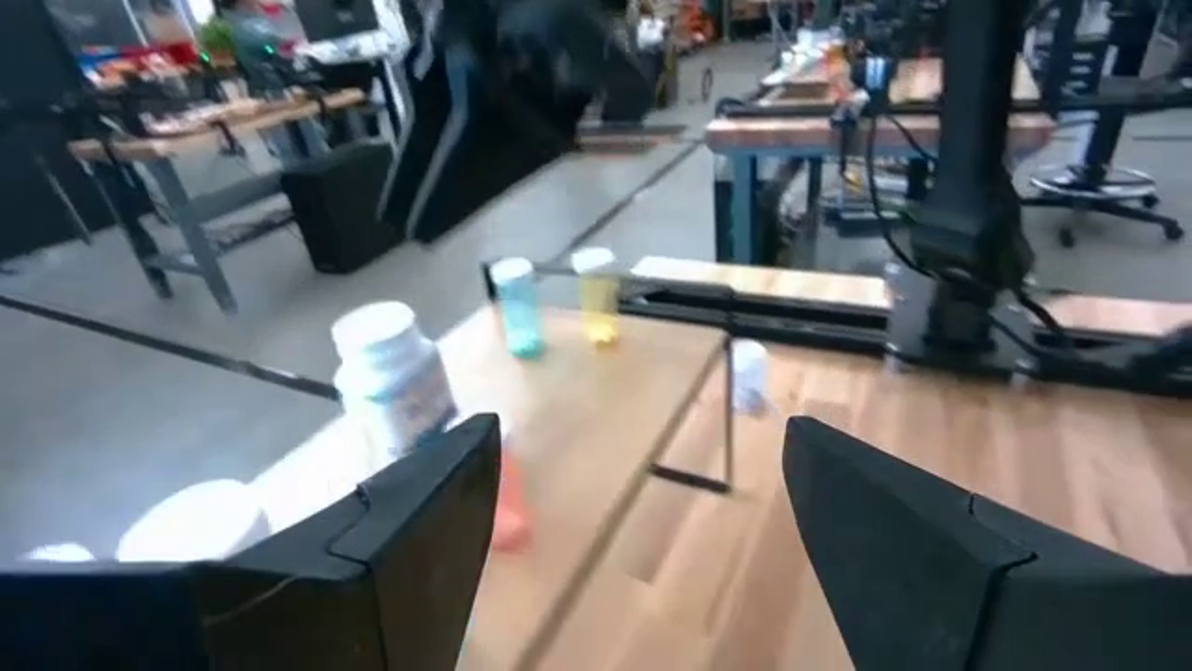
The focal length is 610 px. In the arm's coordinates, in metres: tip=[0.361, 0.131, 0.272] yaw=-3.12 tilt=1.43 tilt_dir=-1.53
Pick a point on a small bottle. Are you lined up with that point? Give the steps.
Small bottle: pixel (511, 273)
Where the gripper would land if lowered vertically: below the image
Error right in the image ≈ -0.078 m
Error up in the image ≈ 0.279 m
Image right, in the arm's axes = (cos(yaw), sin(yaw)) = (cos(-3.12), sin(-3.12)) = (-1.000, -0.022)
Image up, in the arm's axes = (-sin(yaw), cos(yaw)) = (0.022, -1.000)
Move = error right · image right + error up · image up = -0.078 · (-1.000, -0.022) + 0.279 · (0.022, -1.000) = (0.084, -0.277) m
New position = tip + move = (0.361, 0.131) + (0.084, -0.277) = (0.445, -0.146) m
Length of the move = √(0.084² + (-0.277)²) = 0.289 m
Lined up (within 0.02 m)? 0.289 ≥ 0.02, so no
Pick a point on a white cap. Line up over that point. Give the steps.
White cap: pixel (593, 258)
Where the gripper would land if lowered vertically: below the image
Error right in the image ≈ -0.025 m
Error up in the image ≈ 0.285 m
Image right, in the arm's axes = (cos(yaw), sin(yaw)) = (cos(-3.12), sin(-3.12)) = (-1.000, -0.022)
Image up, in the arm's axes = (-sin(yaw), cos(yaw)) = (0.022, -1.000)
Move = error right · image right + error up · image up = -0.025 · (-1.000, -0.022) + 0.285 · (0.022, -1.000) = (0.031, -0.284) m
New position = tip + move = (0.361, 0.131) + (0.031, -0.284) = (0.392, -0.153) m
Length of the move = √(0.031² + (-0.284)²) = 0.286 m
Lined up before moving (within 0.02 m)? 0.286 ≥ 0.02, so no
